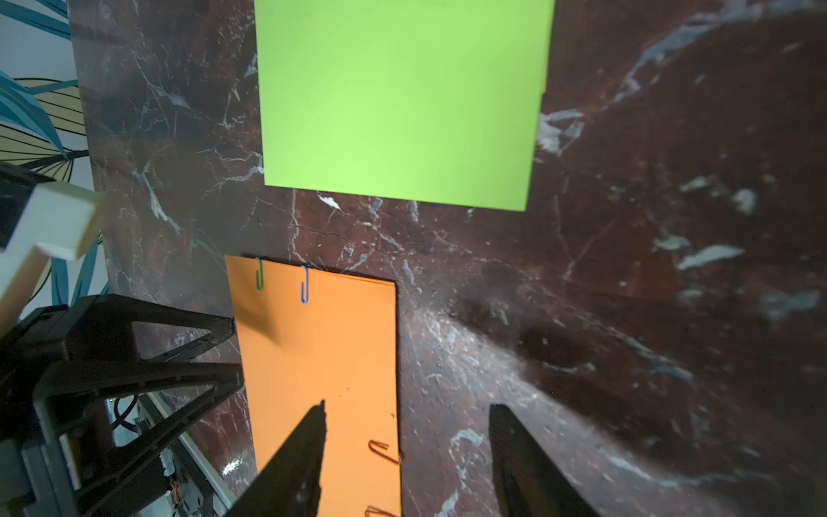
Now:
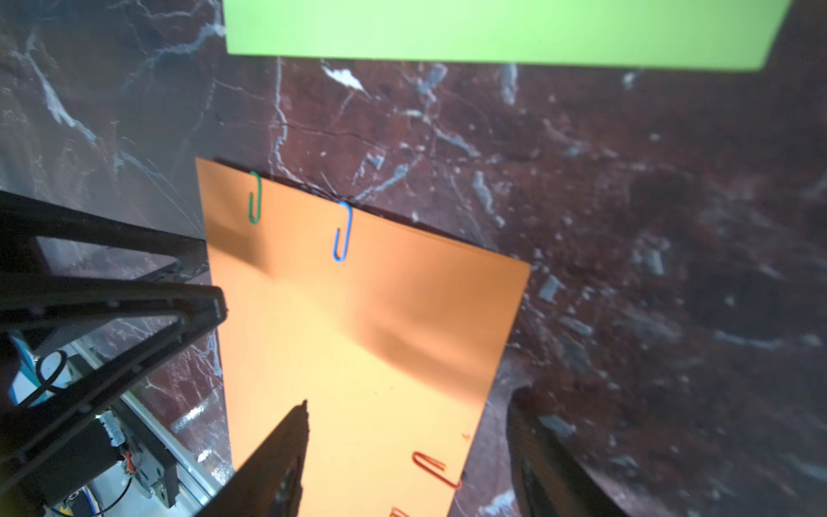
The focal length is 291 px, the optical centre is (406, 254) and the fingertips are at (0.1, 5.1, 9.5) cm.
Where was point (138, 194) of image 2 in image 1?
[203, 267]
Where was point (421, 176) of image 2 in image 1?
[374, 261]
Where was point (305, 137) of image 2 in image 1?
[309, 234]
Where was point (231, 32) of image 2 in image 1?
[267, 173]
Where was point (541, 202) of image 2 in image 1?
[439, 279]
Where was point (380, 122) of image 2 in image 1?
[350, 228]
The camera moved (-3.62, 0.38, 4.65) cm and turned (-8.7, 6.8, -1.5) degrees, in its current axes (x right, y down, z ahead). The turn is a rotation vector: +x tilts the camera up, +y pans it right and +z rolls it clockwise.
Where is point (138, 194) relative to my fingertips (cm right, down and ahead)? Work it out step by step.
In image 1: (203, 267)
Lens distortion: small, but non-square pixels can throw off triangulation
Depth by eye ≈ 17.6 cm
Right of the camera ≈ -16.3 cm
Down from the camera ≈ -3.4 cm
From the fingertips = (right, down, depth) − fingertips = (-16.3, -3.4, 17.6) − (0.1, 5.1, 9.5) = (-16.4, -8.5, 8.1) cm
Would the fingertips close on that exact spot? no
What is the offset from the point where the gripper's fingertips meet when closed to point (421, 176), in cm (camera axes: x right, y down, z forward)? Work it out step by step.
In image 1: (374, 261)
Lens distortion: small
With the camera's turn undone = (374, 261) rotated by (8.7, -6.8, 1.5) degrees = (338, 215)
Disparity in x = 338 − 421 = -83 px
Pixels from centre = 338 − 406 = -68 px
Depth = (focal length × move right − pixels from centre × move ahead) / disparity = (291 × (-3.62) − (-68) × 4.65) / (-83) = (-1053.42 − (-316.2)) / (-83) = -737.22 / (-83) = 8.9 cm
Right of the camera ≈ 0.5 cm
Down from the camera ≈ -2.2 cm
From the fingertips = (right, down, depth) − fingertips = (0.5, -2.2, 8.9) − (0.1, 5.1, 9.5) = (0.4, -7.3, -0.6) cm
Would the fingertips close on that exact spot? no
